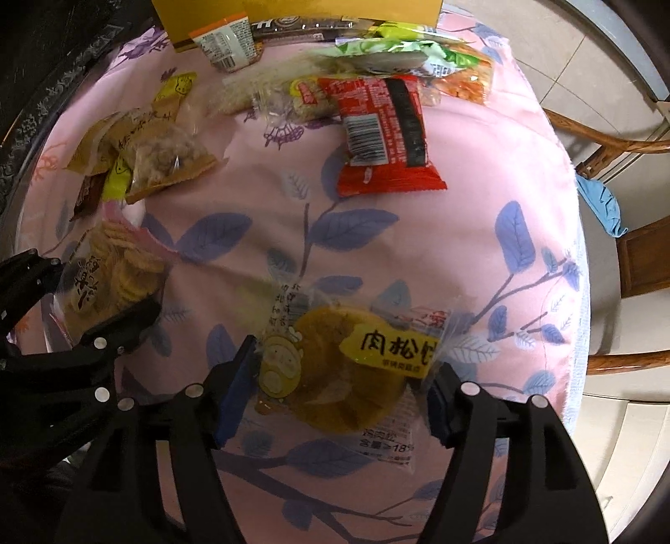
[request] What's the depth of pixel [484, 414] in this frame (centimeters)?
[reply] 6.0 cm
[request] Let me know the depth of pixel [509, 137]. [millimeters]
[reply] 143 mm
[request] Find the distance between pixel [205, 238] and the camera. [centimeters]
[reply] 13.4 cm
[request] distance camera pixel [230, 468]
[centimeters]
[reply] 10.6 cm
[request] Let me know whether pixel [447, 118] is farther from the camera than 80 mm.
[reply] yes
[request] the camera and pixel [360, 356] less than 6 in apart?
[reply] yes
